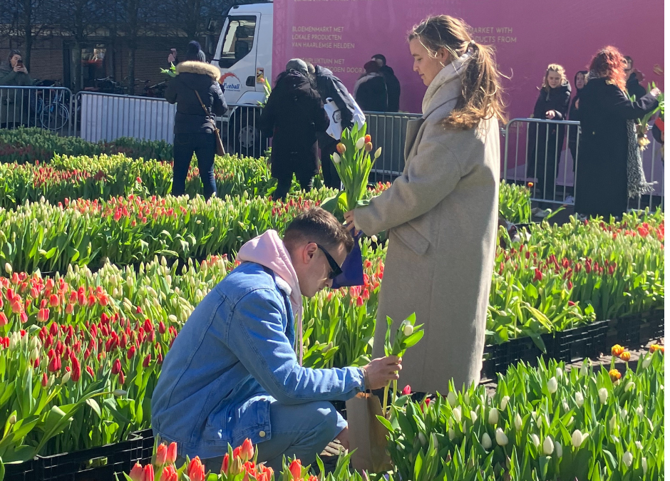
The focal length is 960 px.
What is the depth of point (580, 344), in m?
5.020
